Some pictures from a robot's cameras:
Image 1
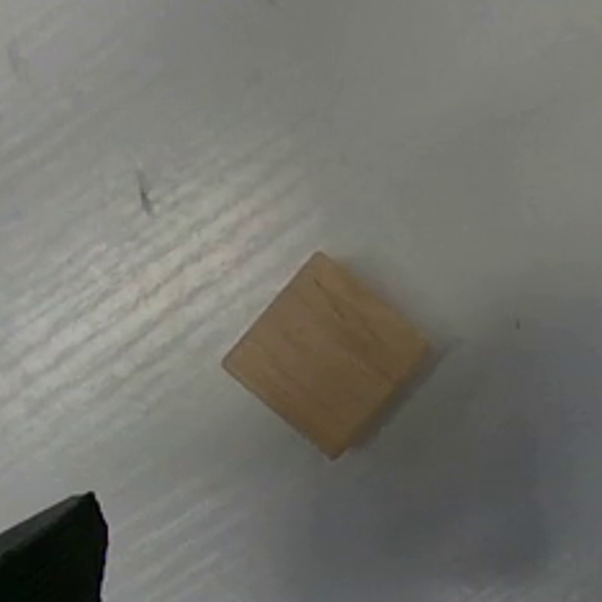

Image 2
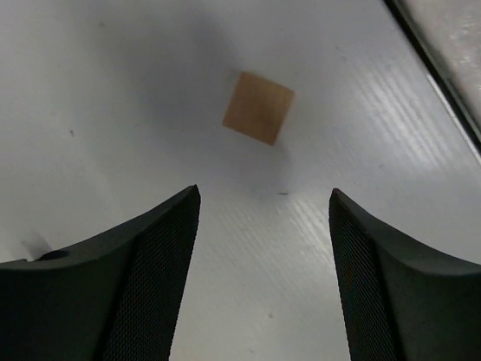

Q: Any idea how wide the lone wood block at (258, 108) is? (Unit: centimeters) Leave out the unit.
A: 3.4
